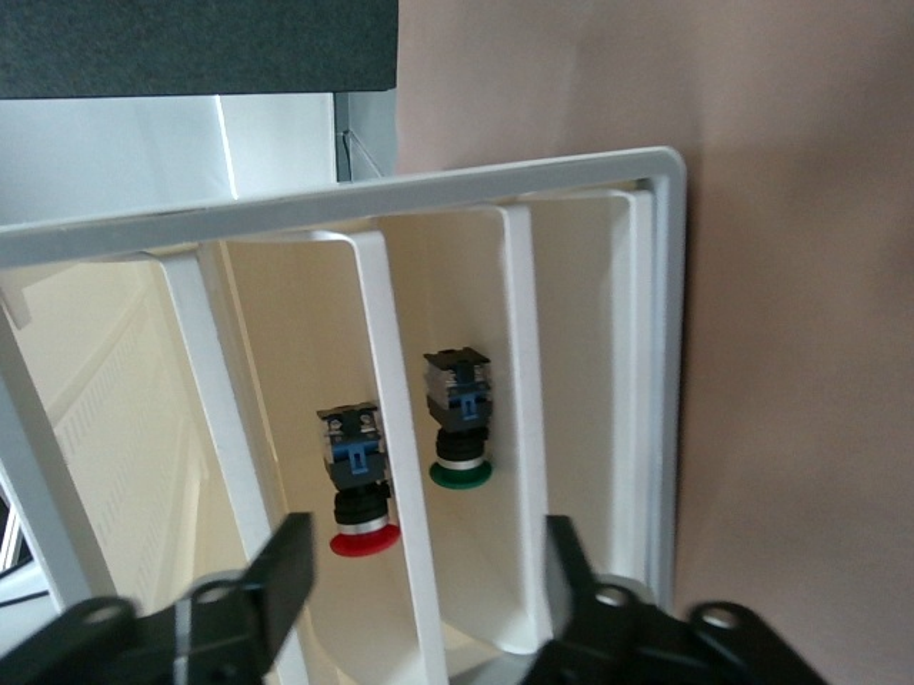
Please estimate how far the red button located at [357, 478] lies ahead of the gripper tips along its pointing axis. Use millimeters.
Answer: 132 mm or so.
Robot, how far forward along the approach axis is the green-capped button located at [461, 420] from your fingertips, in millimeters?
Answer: Around 152 mm forward.
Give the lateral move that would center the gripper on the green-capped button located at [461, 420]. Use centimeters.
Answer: About 1.0 cm right.
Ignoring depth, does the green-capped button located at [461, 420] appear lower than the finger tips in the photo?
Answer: No.
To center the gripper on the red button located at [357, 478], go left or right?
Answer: It's left for the red button located at [357, 478].
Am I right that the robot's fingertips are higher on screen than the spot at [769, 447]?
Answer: No.
